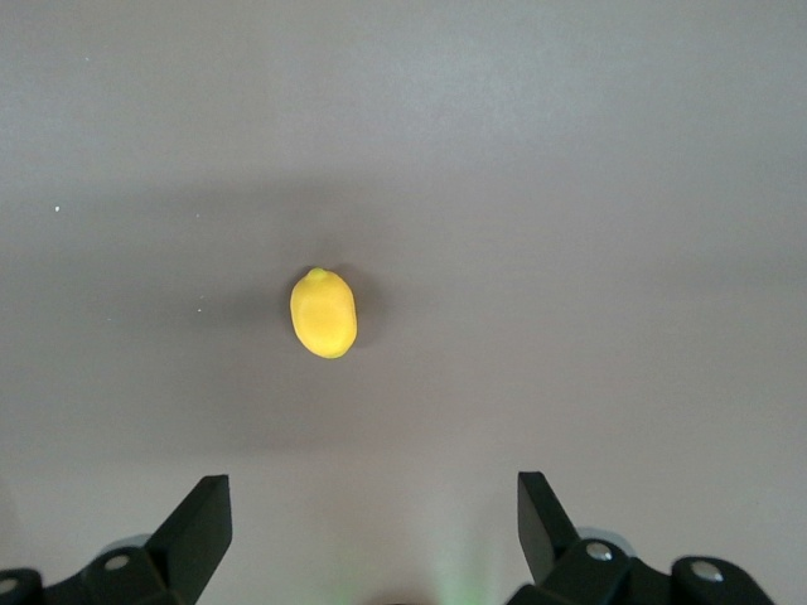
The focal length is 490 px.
Input: The yellow lemon near [323, 308]: how wide? Give it in cm.
Output: Around 5.9 cm across.
Input: What is the true length of the yellow lemon near [323, 308], not its size in pixels? Give it in cm.
Output: 8.6 cm.
Input: From where this photo was taken, how far away is the yellow lemon near [323, 308]? Give it in cm.
Output: Around 44.2 cm.
